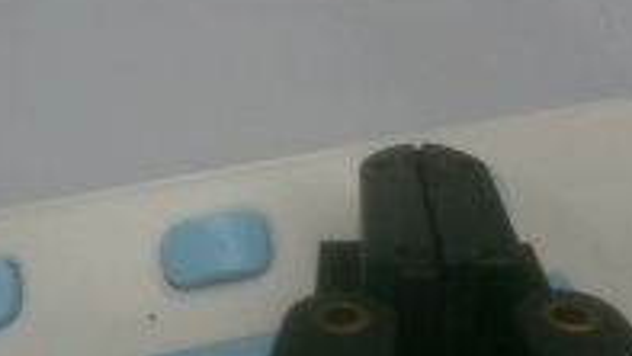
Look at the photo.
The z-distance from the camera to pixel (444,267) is 0.078 m.
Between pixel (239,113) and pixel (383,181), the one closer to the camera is pixel (383,181).
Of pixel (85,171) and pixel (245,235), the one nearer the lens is pixel (245,235).
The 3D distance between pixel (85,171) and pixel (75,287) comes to 0.048 m.
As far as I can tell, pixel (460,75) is 0.176 m from the camera.
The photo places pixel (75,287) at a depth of 0.121 m.
